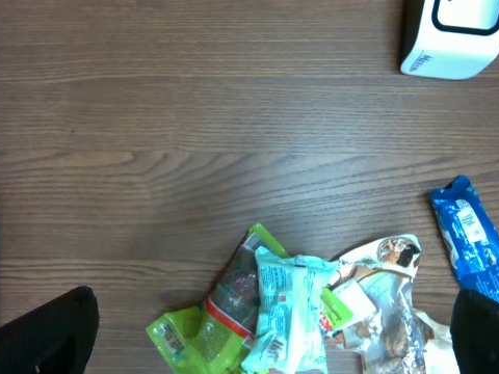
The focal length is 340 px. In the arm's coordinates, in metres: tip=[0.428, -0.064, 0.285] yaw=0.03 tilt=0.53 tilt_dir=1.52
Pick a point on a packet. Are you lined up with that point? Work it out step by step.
Packet: at (480, 260)
Spot straight below the gripper: (258, 235)
Gap right in the image ≈ 0.238 m
Gap up in the image ≈ -0.023 m
Image right, in the arm's axes = (cos(yaw), sin(yaw)) = (cos(0.03), sin(0.03)) = (1.000, 0.030)
Image up, in the arm's axes = (-sin(yaw), cos(yaw)) = (-0.030, 1.000)
Move = gap right * image right + gap up * image up = 0.238 * (1.000, 0.030) + (-0.023) * (-0.030, 1.000) = (0.239, -0.016) m
New position = tip + move = (0.428, -0.064) + (0.239, -0.016) = (0.667, -0.080) m
Distance to move = sqrt(0.239^2 + (-0.016)^2) = 0.240 m
Lined up (within 0.02 m)? 0.240 >= 0.02, so no
